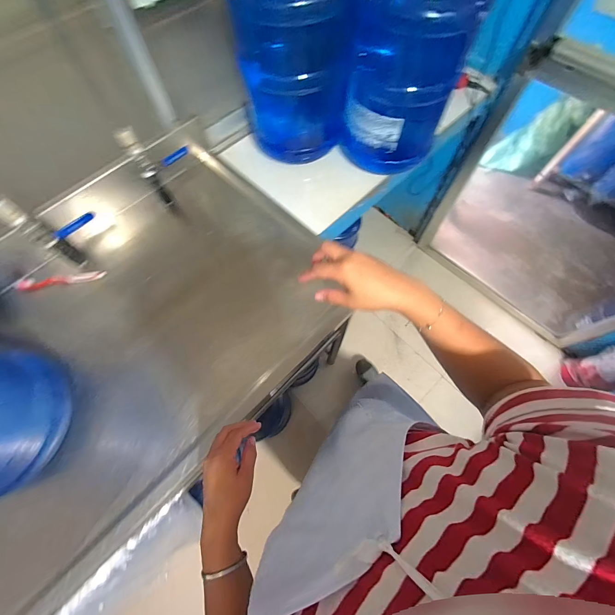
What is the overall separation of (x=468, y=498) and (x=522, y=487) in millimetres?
34

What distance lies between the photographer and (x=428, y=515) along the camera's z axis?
206mm

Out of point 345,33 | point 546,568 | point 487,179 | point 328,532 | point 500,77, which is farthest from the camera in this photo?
point 487,179

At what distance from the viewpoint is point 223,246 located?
0.66 metres

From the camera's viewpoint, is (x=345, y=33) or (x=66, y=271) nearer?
(x=345, y=33)

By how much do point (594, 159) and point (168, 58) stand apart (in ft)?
6.70

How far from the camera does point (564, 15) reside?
0.76m

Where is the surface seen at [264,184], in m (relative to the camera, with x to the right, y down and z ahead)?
(-0.145, -0.417, 0.967)

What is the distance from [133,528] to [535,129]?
101.65 inches

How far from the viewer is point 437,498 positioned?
21.2 cm

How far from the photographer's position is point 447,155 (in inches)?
47.43

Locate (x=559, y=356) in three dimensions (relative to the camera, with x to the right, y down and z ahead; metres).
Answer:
(1.241, 0.240, 1.405)

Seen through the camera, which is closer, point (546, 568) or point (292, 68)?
point (546, 568)

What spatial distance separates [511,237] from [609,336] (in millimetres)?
768

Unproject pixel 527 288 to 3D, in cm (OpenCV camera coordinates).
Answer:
(124.5, -10.6, 161.6)

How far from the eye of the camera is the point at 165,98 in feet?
2.16

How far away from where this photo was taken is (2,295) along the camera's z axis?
0.65 m

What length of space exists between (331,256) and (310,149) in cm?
58.5

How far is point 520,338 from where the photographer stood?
58.95 inches

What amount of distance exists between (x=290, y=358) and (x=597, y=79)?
104.6cm

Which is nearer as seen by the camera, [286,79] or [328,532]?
[328,532]

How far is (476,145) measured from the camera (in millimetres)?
1095

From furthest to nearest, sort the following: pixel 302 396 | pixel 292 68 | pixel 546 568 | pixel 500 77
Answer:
pixel 302 396, pixel 500 77, pixel 292 68, pixel 546 568
